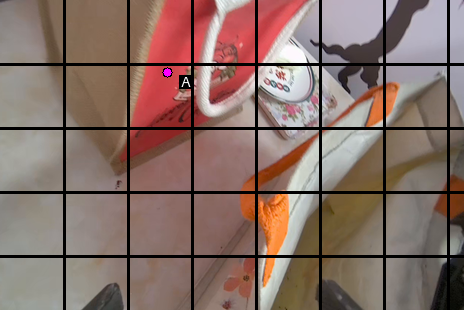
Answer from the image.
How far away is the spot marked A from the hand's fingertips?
182 millimetres
